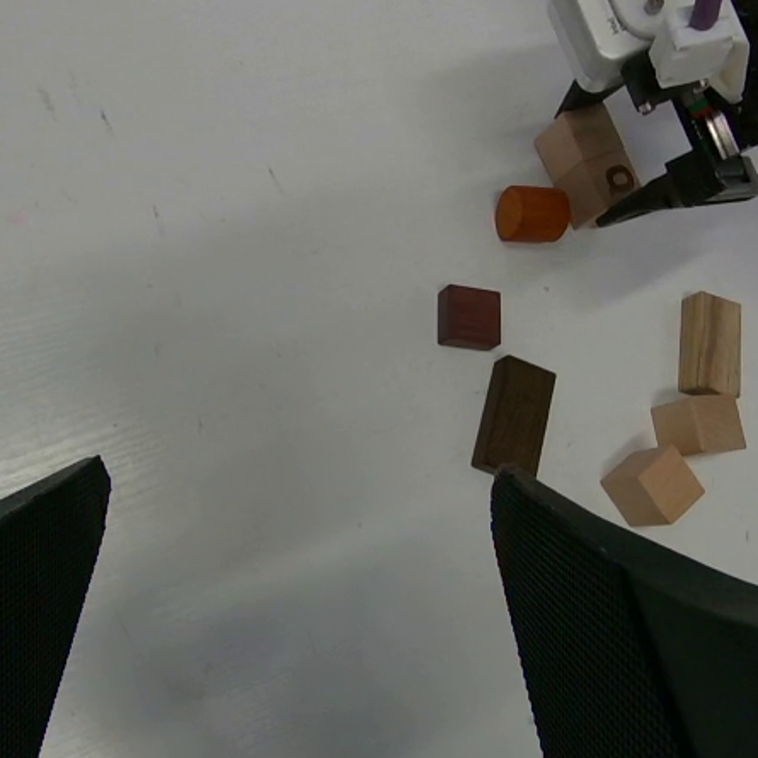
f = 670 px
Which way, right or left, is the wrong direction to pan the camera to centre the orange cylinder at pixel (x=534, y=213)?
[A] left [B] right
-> [A]
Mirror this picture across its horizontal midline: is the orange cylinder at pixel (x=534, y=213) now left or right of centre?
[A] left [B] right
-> [B]
